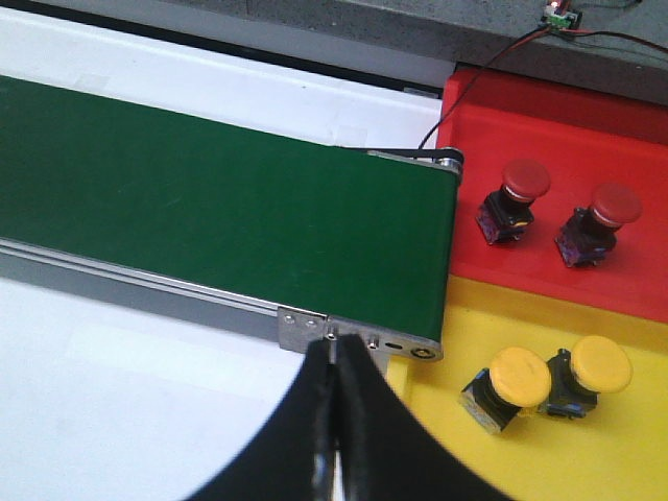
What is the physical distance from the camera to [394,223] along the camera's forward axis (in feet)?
1.276

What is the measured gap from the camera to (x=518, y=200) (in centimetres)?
41.7

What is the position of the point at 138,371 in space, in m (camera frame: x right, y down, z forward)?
(-0.143, 0.099, 0.386)

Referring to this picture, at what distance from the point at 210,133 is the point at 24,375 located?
22.9 cm

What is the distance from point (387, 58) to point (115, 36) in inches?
12.13

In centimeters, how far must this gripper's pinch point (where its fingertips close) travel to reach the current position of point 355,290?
24.0

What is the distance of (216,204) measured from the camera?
388 mm

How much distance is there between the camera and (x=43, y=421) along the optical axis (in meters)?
0.362

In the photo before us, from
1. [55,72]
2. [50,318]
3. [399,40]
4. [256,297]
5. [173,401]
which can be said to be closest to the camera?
[256,297]

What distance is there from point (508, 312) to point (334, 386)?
1.207ft

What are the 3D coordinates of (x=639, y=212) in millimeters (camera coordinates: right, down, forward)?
(237, -20, 398)

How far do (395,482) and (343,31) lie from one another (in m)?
0.515

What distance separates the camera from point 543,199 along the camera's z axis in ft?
1.639

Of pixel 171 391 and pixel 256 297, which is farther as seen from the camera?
pixel 171 391

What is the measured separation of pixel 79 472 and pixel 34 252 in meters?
0.152

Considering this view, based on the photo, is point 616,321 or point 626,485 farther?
point 616,321

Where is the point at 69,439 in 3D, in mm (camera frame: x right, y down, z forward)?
(-179, 138, 356)

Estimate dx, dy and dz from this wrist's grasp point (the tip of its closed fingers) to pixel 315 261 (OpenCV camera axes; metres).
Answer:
(-0.014, -0.015, 0.250)

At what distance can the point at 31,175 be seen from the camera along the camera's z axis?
0.390 meters

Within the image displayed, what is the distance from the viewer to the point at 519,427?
1.247 feet

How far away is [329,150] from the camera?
0.423 metres

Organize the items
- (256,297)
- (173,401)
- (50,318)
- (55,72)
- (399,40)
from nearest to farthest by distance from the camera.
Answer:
(256,297) → (173,401) → (50,318) → (399,40) → (55,72)

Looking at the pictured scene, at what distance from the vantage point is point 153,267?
0.354 meters

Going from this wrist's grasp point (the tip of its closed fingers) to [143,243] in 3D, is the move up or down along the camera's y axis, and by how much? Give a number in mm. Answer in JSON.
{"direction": "up", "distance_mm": 28}

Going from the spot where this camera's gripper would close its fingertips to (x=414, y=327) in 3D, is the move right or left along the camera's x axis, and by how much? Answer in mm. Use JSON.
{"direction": "right", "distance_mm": 53}

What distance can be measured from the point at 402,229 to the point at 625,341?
0.209 m

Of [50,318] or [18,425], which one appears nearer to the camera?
[18,425]
